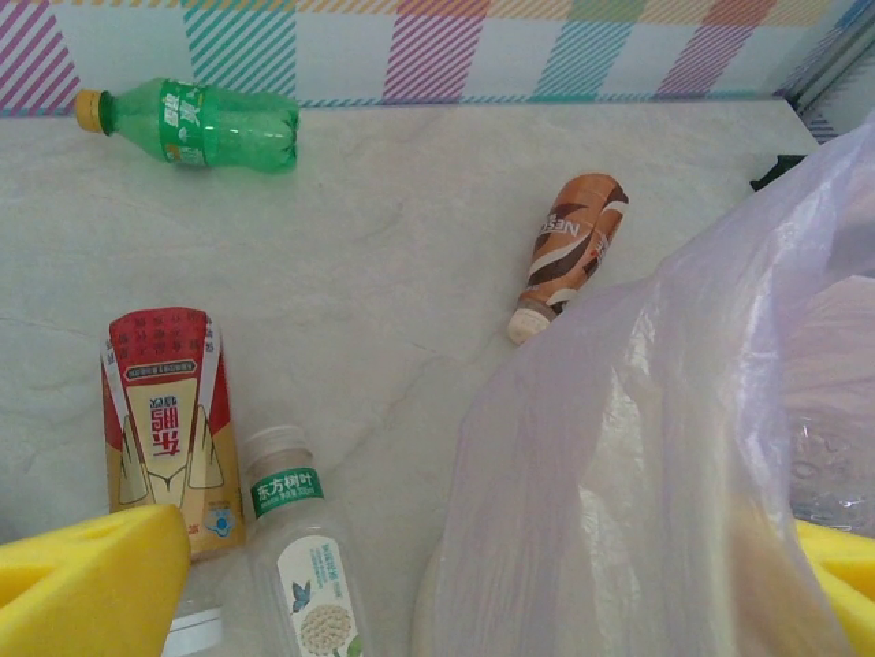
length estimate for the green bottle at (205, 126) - 6.3 inches
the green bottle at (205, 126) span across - 2.4 inches
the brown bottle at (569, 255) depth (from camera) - 16.7 inches
